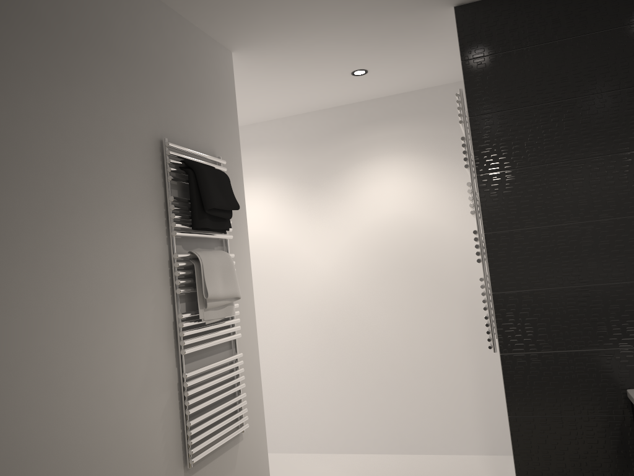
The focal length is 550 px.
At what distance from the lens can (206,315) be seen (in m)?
2.25

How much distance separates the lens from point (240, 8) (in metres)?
2.50

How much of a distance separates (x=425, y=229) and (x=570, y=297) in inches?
58.5

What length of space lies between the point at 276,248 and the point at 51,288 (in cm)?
266

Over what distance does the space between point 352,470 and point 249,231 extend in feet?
6.13

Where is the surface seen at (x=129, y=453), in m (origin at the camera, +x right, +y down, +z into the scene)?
(-0.62, 0.78, 1.82)

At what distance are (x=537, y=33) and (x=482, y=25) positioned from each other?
10.0 inches

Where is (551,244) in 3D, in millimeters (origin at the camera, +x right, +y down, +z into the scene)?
(1059, 111, 2480)

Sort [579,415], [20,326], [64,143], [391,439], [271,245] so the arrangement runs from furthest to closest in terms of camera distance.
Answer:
[271,245], [391,439], [579,415], [64,143], [20,326]

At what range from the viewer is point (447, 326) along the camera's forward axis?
377 cm

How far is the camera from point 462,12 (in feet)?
8.77

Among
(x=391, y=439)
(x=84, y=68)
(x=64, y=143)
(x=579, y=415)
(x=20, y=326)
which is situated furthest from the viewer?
(x=391, y=439)

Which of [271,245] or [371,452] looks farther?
[271,245]

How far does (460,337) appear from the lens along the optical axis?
373cm

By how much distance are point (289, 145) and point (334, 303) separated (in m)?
1.25

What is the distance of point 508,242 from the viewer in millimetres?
2543

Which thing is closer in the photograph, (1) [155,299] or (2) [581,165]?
(1) [155,299]

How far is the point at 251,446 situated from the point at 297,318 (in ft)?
5.16

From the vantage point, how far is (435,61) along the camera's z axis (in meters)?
3.41

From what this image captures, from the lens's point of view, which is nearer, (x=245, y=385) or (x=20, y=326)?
(x=20, y=326)

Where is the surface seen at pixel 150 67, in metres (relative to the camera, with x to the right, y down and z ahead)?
(-0.67, -0.62, 2.23)

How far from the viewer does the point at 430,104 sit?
390 cm

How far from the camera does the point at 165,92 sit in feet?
7.56
